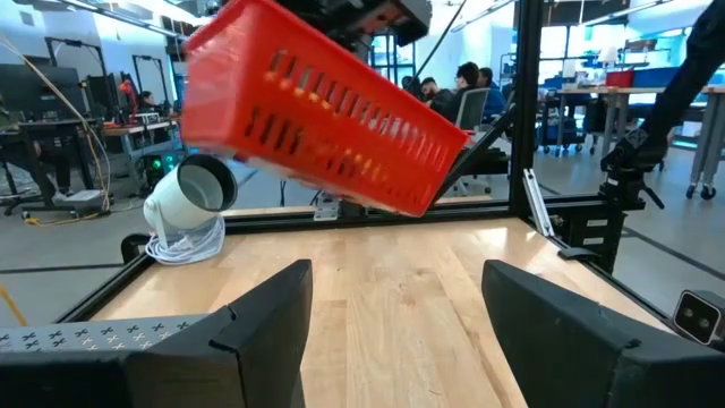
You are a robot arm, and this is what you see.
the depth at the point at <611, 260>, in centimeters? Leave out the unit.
83.3

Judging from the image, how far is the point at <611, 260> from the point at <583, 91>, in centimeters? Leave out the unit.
422.0

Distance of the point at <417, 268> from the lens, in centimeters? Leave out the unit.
60.3

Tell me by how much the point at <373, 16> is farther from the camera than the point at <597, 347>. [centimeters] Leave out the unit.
17.0

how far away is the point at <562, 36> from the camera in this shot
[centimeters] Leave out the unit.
483.8

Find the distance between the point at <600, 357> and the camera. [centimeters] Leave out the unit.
6.1

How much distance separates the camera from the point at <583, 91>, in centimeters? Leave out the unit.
424.4

